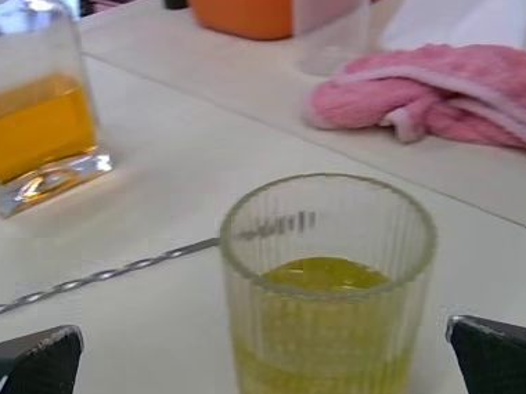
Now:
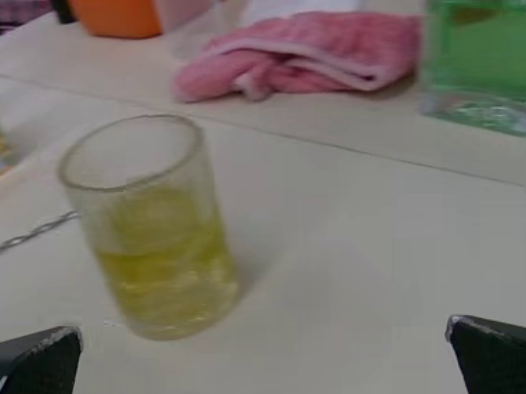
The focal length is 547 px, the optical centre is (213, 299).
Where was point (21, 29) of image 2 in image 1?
[124, 8]
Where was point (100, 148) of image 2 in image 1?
[266, 206]
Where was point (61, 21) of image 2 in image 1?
[167, 5]
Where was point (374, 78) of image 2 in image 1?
out of view
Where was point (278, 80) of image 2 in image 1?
[438, 122]
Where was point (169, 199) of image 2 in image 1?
[378, 315]
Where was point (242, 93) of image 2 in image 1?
[392, 130]
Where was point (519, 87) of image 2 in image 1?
out of view
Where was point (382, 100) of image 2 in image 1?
out of view
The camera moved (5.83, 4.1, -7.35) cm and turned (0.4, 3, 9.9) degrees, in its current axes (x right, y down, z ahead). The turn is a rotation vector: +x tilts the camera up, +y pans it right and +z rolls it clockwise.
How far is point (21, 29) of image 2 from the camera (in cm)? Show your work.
In image 1: (124, 8)
Lens distortion: small
With the camera's turn undone = (124, 8) rotated by (-0.4, -3, -9.9) degrees = (46, 32)
Shift in x = 46 - 21 = 25 px
Pixels from centre = 46 - 213 = -167 px
Depth = (focal length * move right - pixels from centre * move ahead) / shift = (547 * 5.83 - (-167) * (-7.35)) / 25 = (3189.01 - 1227.45) / 25 = 1961.56 / 25 = 78.5 cm
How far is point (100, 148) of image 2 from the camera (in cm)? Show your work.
In image 1: (266, 206)
Lens distortion: small
With the camera's turn undone = (266, 206) rotated by (-0.4, -3, -9.9) degrees = (221, 205)
Shift in x = 221 - 100 = 121 px
Pixels from centre = 221 - 213 = 8 px
Depth = (focal length * move right - pixels from centre * move ahead) / shift = (547 * 5.83 - 8 * (-7.35)) / 121 = (3189.01 - (-58.8)) / 121 = 3247.81 / 121 = 26.8 cm
